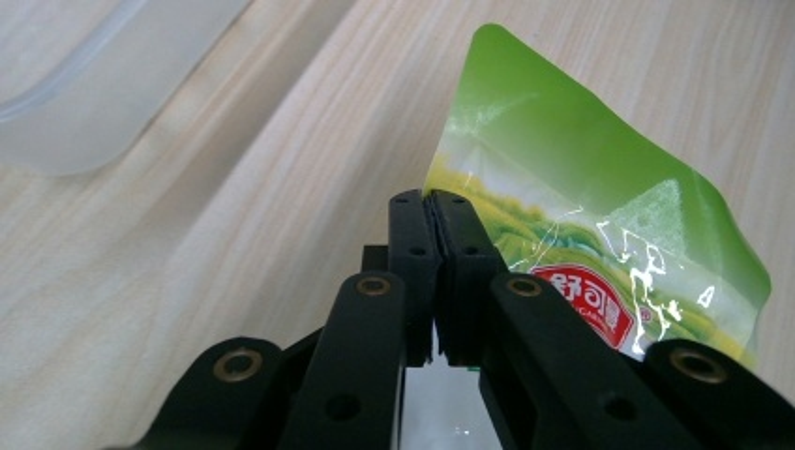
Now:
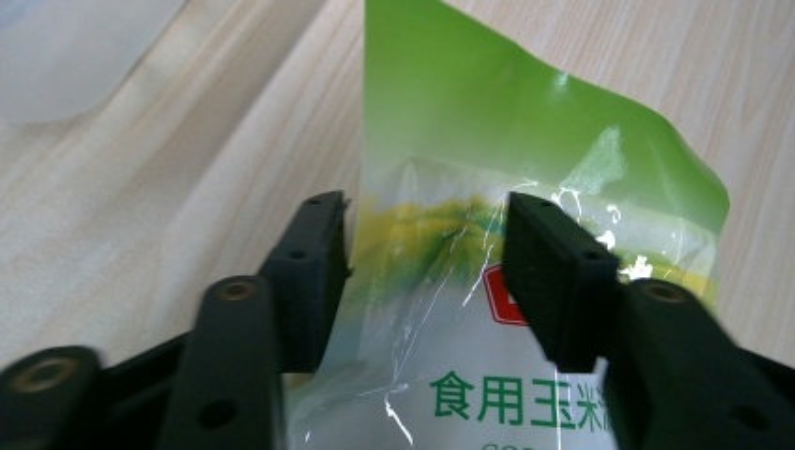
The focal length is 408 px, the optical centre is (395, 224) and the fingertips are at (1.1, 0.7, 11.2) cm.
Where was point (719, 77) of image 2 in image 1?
[682, 110]
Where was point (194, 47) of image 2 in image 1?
[196, 109]
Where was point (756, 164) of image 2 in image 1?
[729, 189]
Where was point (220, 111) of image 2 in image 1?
[216, 160]
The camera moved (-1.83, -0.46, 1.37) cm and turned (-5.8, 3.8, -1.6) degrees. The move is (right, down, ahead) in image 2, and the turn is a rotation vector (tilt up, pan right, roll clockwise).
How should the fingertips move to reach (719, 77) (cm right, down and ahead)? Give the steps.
Match in image 1: (682, 110)
Lens distortion: small
Without the rotation = (682, 110) rotated by (5.8, -3.8, 1.6) degrees = (655, 78)
Parallax in x = 655 − 719 = -64 px
Pixels from centre = 655 − 395 = 260 px
Depth = (focal length × move right − pixels from centre × move ahead) / parallax = (408 × (-1.83) − 260 × 1.37) / (-64) = (-746.64 − 356.2) / (-64) = -1102.84 / (-64) = 17.2 cm
Right of the camera ≈ 13.8 cm
Down from the camera ≈ -6.3 cm
Offset = (right, down, depth) − fingertips = (13.8, -6.3, 17.2) − (1.1, 0.7, 11.2) = (12.7, -7.0, 6.0) cm
Is that point where the fingertips would close? no
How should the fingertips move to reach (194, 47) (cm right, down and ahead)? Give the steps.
Match in image 1: (196, 109)
Lens distortion: small
Without the rotation = (196, 109) rotated by (5.8, -3.8, 1.6) degrees = (157, 51)
Parallax in x = 157 − 194 = -37 px
Pixels from centre = 157 − 395 = -238 px
Depth = (focal length × move right − pixels from centre × move ahead) / parallax = (408 × (-1.83) − (-238) × 1.37) / (-37) = (-746.64 − (-326.06)) / (-37) = -420.58 / (-37) = 11.4 cm
Right of the camera = (x − centre x) × depth / focal length = (194 − 395) × 11.4 / 408 = -5.6 cm
Down from the camera = (y − centre y) × depth / focal length = (47 − 224) × 11.4 / 408 = -4.9 cm
Offset = (right, down, depth) − fingertips = (-5.6, -4.9, 11.4) − (1.1, 0.7, 11.2) = (-6.7, -5.6, 0.2) cm
Is that point where the fingertips would close? no
